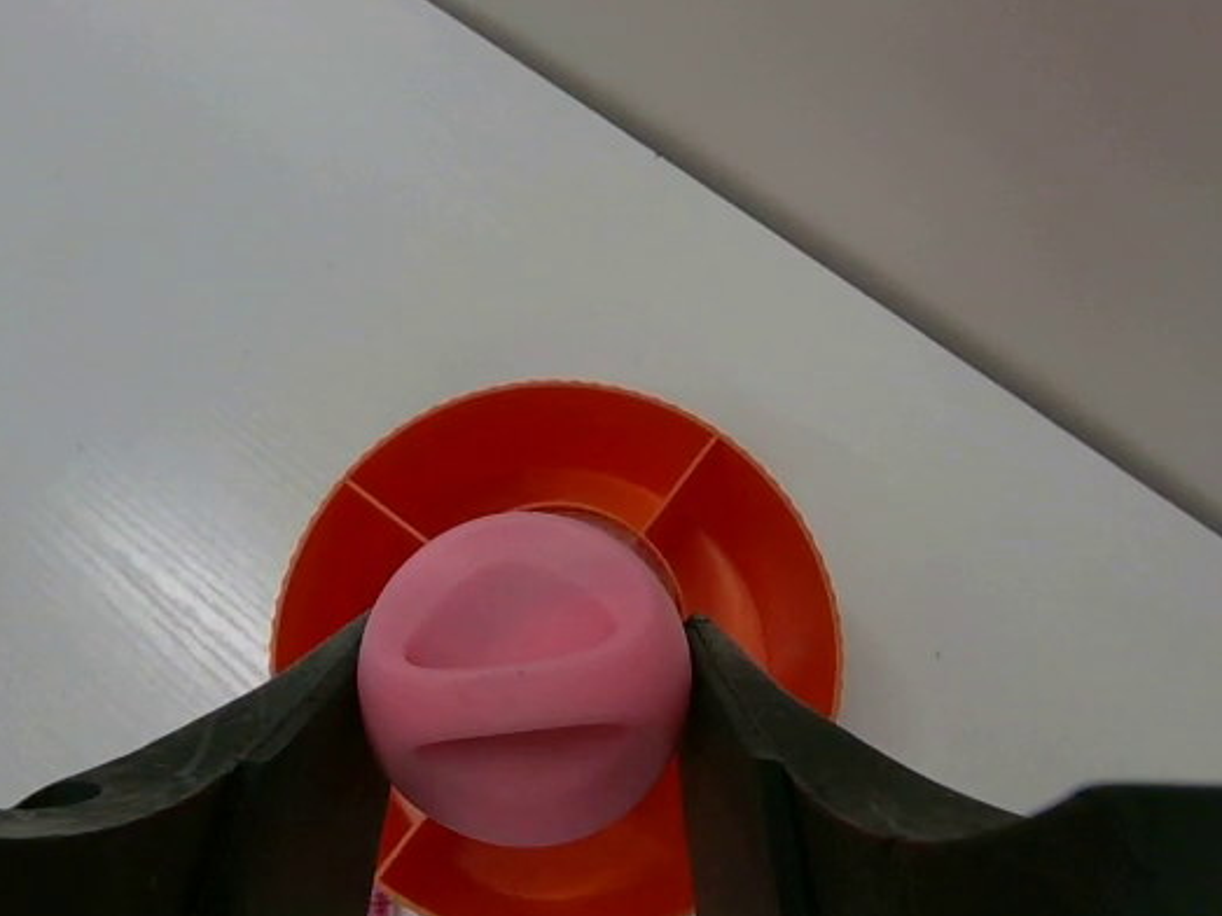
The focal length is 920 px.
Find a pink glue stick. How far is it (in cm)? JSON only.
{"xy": [524, 664], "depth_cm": 11.4}
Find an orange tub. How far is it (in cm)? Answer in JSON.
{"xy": [751, 557], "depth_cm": 27.9}
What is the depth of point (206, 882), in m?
0.070
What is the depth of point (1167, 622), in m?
0.341
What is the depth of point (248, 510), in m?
0.344
